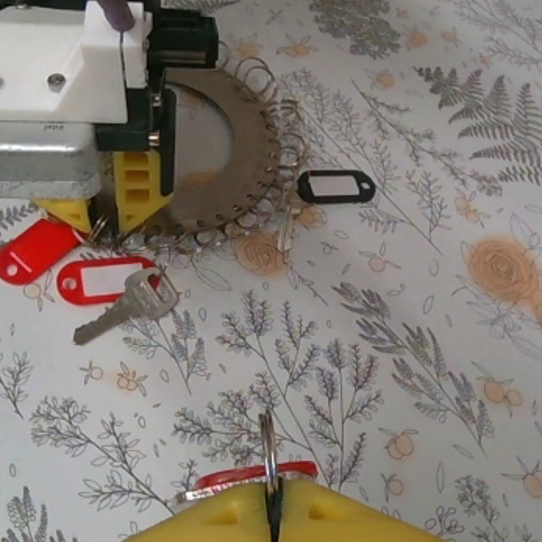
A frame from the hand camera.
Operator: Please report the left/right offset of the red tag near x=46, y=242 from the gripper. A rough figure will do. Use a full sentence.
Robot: The TCP must translate sideways to align with the red tag near x=46, y=242, by 11 cm to the left.
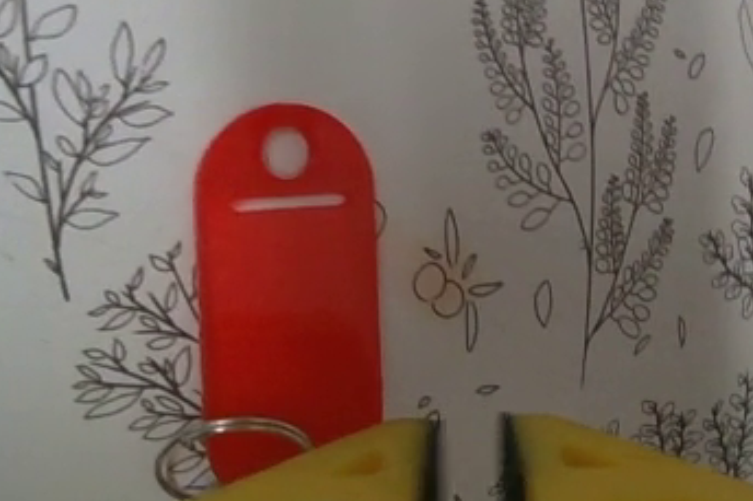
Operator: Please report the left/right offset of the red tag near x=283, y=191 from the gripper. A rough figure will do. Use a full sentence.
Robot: The TCP must translate sideways to align with the red tag near x=283, y=191, by 2 cm to the left.
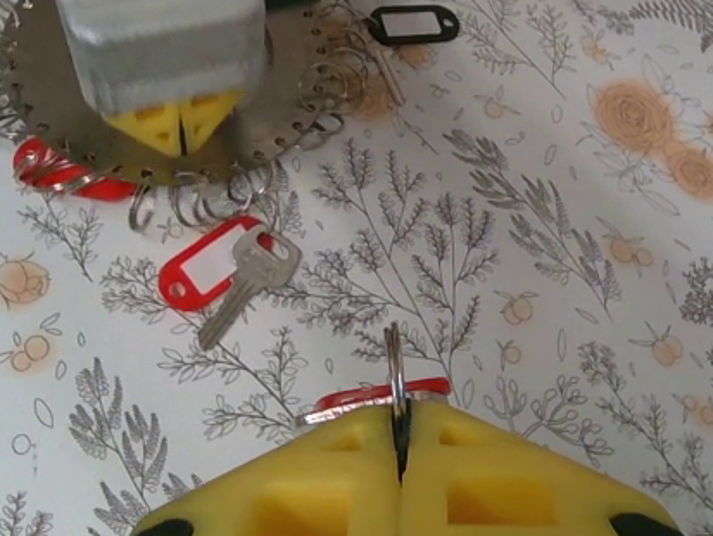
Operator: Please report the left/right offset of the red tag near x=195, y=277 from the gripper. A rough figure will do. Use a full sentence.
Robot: The TCP must translate sideways to align with the red tag near x=195, y=277, by 8 cm to the left.
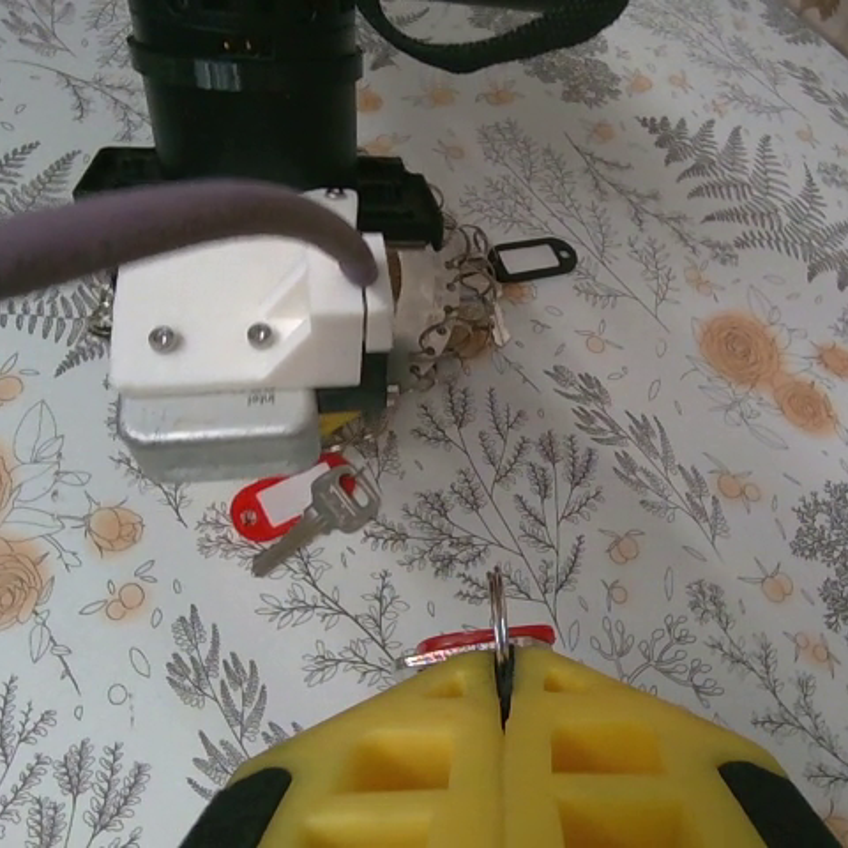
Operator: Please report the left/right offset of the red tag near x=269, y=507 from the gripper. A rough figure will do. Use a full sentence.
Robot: The TCP must translate sideways to align with the red tag near x=269, y=507, by 8 cm to the left.
